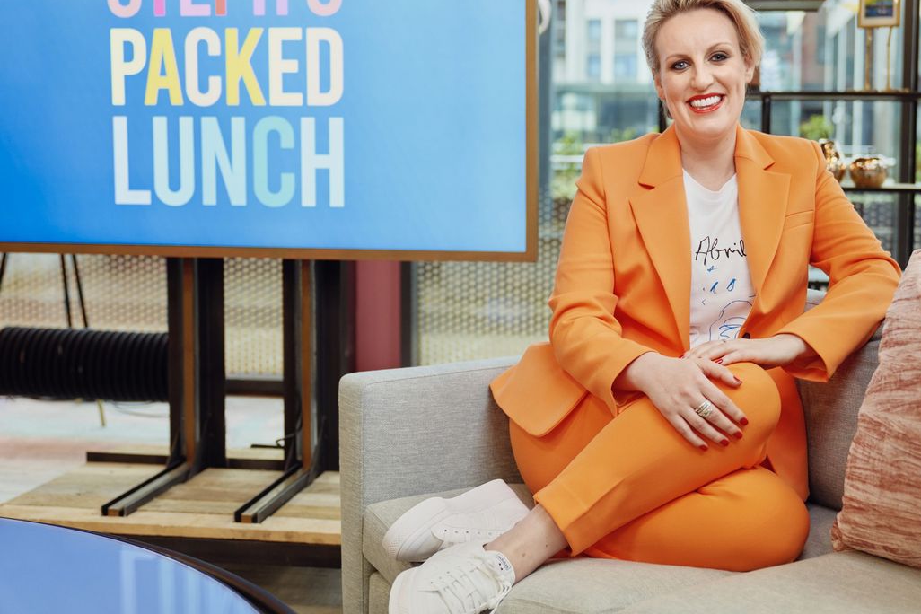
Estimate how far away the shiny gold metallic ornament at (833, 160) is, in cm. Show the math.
Edges: (825, 138), (840, 181)
True size ≈ 13.4 cm
Size in pixels = √((840 − 825)² + (181 − 138)²) = 46 px
Focal length ≈ 960 px
Depth = focal length × true size / size in pixels = 960 × 13.4 / 46 = 279.7 cm
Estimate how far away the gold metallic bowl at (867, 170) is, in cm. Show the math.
Edges: (848, 171), (887, 171)
True size ≈ 11.3 cm
Size in pixels = 887 − 848 = 39 px
Depth = focal length × true size / size in pixels = 960 × 11.3 / 39 = 278.2 cm
